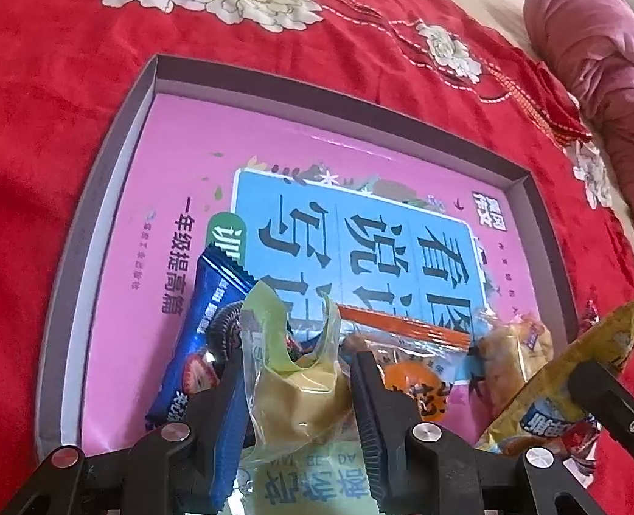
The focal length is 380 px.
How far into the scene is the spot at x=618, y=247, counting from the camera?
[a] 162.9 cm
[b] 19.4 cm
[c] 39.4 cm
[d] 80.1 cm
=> c
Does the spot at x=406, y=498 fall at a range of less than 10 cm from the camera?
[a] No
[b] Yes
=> b
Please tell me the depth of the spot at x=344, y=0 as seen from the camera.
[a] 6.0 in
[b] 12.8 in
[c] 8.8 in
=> b
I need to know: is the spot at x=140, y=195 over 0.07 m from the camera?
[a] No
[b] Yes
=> b
